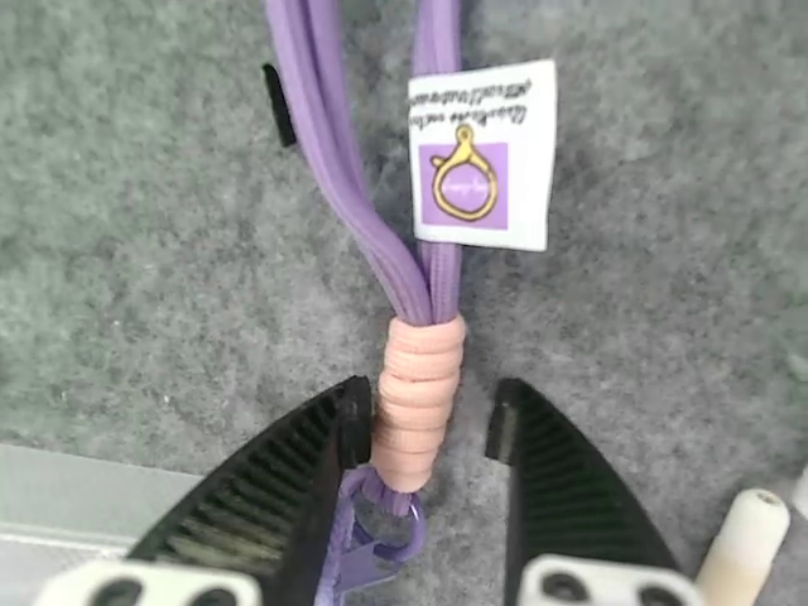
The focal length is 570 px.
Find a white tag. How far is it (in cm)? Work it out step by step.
Location: (481, 123)
Edges: (482, 70), (482, 245)
Apparent size = 245 - 70 = 175 px
Actual size ≈ 3.1 cm
Depth = focal length · actual size / apparent size = 570 · 3.1 / 175 = 10.1 cm
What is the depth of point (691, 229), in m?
0.117
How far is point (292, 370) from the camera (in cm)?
13.4
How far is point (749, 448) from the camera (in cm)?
13.3
